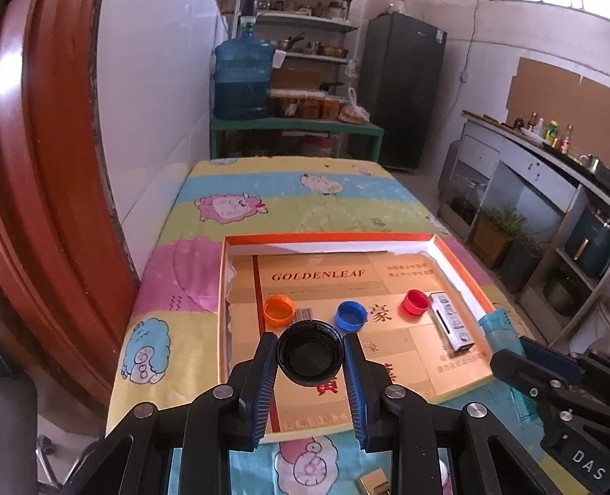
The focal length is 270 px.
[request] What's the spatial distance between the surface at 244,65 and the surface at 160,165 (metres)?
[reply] about 0.864 metres
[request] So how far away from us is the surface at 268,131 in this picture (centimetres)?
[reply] about 182.3 centimetres
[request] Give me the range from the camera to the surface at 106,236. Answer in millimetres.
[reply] about 213 millimetres
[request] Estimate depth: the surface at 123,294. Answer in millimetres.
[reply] about 243 millimetres
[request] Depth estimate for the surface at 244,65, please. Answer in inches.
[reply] about 37.6 inches
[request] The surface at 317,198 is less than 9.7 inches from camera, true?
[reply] no
